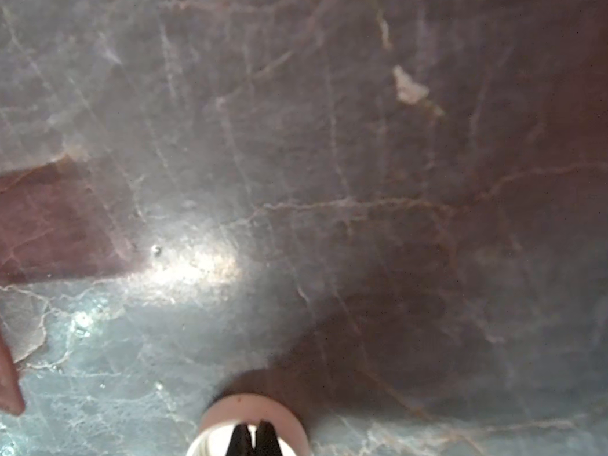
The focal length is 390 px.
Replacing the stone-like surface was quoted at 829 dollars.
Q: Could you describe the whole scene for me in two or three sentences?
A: A dark, glossy stone-like surface with pale veins fills most of the view, with bright light reflecting off its left side. At the bottom edge is a round, pale object with a pinkish rim and a white inside, with dark pointed tips in front of it. A small part of something pinkish shows at the left edge.
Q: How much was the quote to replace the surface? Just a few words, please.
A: 829 dollars
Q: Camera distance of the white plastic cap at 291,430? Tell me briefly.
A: Approximately 4.0 inches.
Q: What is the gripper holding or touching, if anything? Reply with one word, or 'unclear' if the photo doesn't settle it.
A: Unclear
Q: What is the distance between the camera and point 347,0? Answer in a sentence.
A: It's roughly 2.8 inches from the lens.
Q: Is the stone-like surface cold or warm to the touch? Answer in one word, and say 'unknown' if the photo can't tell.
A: Unknown
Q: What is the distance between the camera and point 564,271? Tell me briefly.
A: 3.4 inches, roughly.
